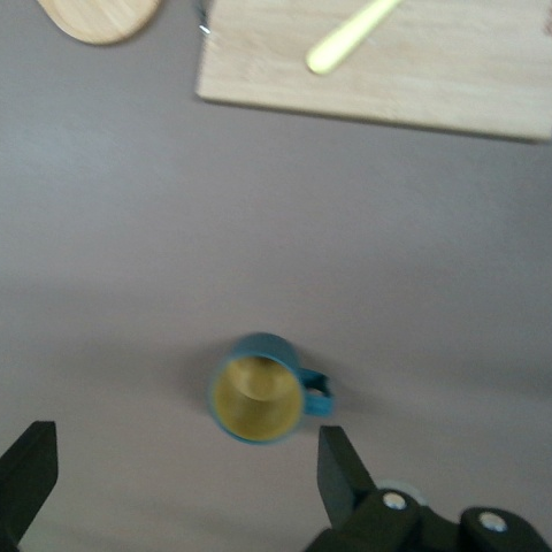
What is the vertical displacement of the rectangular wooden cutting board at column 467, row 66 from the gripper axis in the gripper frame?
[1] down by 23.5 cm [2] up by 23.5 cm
2

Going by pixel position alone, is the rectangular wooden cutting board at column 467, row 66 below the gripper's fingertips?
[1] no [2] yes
1

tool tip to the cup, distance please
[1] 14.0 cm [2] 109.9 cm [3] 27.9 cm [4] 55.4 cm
3

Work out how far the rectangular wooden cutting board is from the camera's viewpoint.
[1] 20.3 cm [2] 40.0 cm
2

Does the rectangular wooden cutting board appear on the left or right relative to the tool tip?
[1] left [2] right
2

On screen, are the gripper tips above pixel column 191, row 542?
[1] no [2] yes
2

